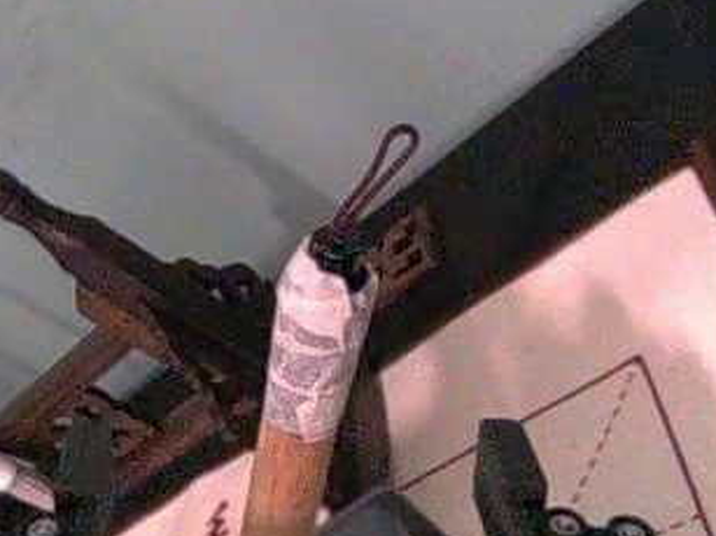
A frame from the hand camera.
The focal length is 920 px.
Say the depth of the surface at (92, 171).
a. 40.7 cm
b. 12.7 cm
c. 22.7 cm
a
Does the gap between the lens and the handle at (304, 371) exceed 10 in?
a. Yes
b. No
b
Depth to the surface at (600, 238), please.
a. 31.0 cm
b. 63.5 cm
a
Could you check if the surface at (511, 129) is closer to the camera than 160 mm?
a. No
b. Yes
a
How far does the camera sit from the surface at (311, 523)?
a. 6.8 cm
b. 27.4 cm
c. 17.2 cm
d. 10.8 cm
c
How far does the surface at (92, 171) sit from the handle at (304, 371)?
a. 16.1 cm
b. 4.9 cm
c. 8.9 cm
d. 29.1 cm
d
